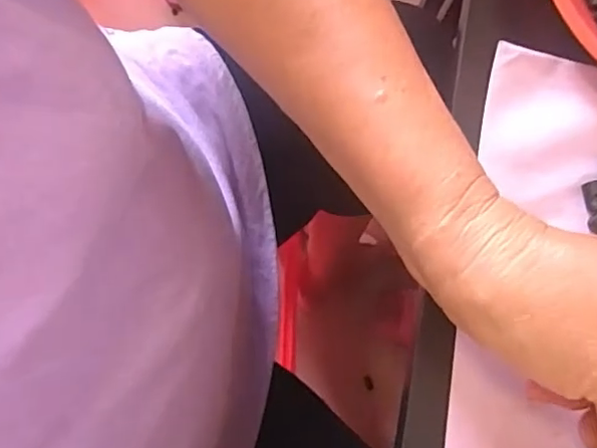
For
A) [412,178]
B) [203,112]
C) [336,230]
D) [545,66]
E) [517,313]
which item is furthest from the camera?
[336,230]

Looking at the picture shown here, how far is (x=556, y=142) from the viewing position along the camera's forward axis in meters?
0.28

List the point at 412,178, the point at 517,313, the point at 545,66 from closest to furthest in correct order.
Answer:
the point at 517,313, the point at 412,178, the point at 545,66

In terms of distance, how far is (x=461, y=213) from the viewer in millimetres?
202

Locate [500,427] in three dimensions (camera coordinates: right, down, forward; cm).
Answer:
(9.1, 9.1, 26.0)

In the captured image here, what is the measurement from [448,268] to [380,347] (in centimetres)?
82.0

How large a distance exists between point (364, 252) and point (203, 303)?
66.8 centimetres

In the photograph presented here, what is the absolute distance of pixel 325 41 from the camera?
0.23 metres

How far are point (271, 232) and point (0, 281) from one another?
0.28 meters

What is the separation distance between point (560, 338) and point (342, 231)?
29.11 inches

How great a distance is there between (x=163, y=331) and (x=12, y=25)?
141mm

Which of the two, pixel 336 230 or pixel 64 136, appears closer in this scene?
pixel 64 136

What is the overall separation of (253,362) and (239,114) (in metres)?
0.20

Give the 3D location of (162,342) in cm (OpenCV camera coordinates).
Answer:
(-6.1, 5.3, 27.0)

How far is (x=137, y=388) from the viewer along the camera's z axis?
10.12 inches

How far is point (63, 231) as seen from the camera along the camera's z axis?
0.22 meters

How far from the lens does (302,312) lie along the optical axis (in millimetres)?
914

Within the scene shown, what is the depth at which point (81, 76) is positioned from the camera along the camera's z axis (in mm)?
228

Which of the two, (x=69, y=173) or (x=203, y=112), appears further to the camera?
(x=203, y=112)

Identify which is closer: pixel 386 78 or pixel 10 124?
pixel 10 124

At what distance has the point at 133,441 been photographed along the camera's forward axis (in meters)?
0.26

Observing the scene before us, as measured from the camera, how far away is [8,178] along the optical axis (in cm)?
19.8

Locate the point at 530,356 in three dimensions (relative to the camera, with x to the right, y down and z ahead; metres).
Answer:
(0.077, 0.044, 0.189)
